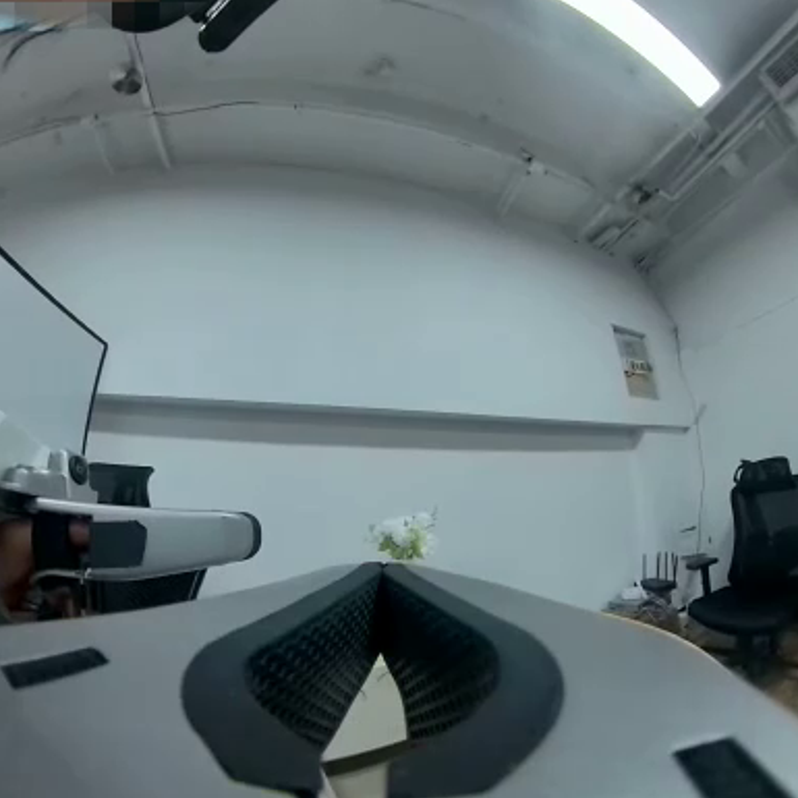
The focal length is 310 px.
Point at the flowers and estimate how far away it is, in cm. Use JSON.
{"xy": [403, 533], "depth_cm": 65.4}
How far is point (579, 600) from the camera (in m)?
1.501
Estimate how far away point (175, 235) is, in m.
1.355
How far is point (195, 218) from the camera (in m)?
1.410
